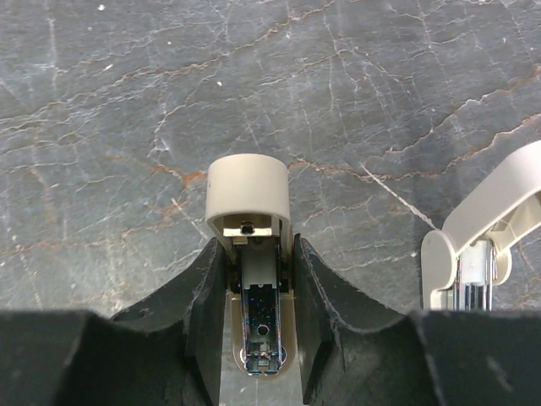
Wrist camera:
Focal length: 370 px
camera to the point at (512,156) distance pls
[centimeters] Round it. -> 12 centimeters or so.
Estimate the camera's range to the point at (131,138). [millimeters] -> 163 millimeters or so.
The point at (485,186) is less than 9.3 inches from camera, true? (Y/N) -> Y.
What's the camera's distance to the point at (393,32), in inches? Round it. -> 7 inches from the camera.
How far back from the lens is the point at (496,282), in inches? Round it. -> Roughly 6 inches.
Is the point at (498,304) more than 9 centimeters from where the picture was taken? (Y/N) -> Y.
